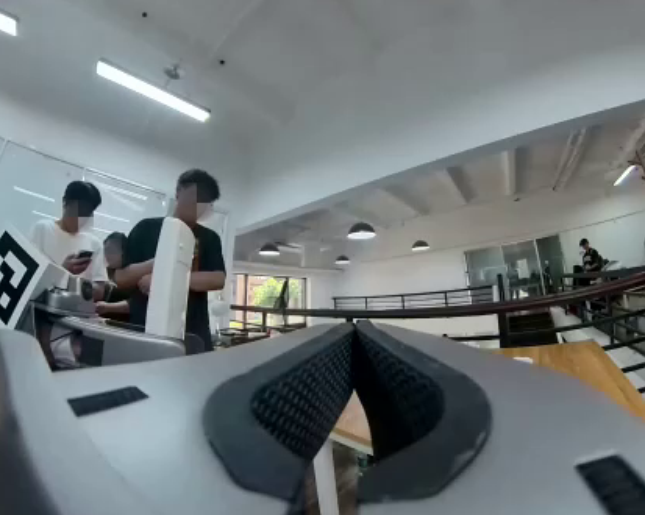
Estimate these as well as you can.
Q: camera to the spot at 502,297 distance pls
A: From the lens, the spot at 502,297 is about 531cm away.
Q: Say how far the spot at 470,298 is from the spot at 364,19.
A: The spot at 470,298 and the spot at 364,19 sit about 735cm from each other.
Q: Report the depth value at the spot at 386,58.
A: The depth of the spot at 386,58 is 210cm.
Q: hey which is further back, the spot at 523,301 or the spot at 459,78
A: From the camera's viewpoint, the farther of the spot at 523,301 and the spot at 459,78 is the spot at 459,78.
Q: Tell which is farther away: the spot at 364,19 or the spot at 470,298.
A: Looking at the spot at 364,19 and the spot at 470,298, the one further back is the spot at 470,298.
Q: The spot at 260,267 — depth?
A: In camera coordinates, the spot at 260,267 has a depth of 729cm.
Q: Say how far the spot at 523,301 is from the spot at 459,78.
A: The Euclidean distance from the spot at 523,301 to the spot at 459,78 measures 202cm.
Q: Measure the spot at 386,58 to the spot at 260,267, straight line.
A: The direct distance between the spot at 386,58 and the spot at 260,267 works out to 640cm.
